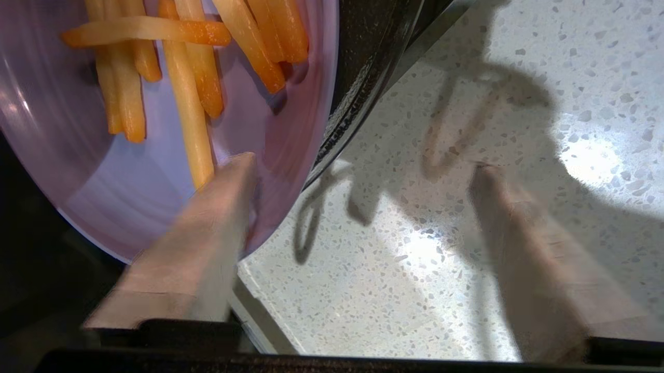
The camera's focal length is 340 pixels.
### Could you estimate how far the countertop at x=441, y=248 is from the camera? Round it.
0.19 metres.

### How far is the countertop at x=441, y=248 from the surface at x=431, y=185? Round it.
0.04 metres.

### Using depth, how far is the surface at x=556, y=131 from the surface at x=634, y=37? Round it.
0.04 metres.

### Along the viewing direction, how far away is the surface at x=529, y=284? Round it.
0.09 metres.

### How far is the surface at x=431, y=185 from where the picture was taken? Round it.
0.18 metres.

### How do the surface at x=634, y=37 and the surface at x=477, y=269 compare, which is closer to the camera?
The surface at x=634, y=37.

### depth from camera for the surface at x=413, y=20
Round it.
0.09 metres.

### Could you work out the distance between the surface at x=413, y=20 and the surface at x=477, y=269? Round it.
0.14 metres.

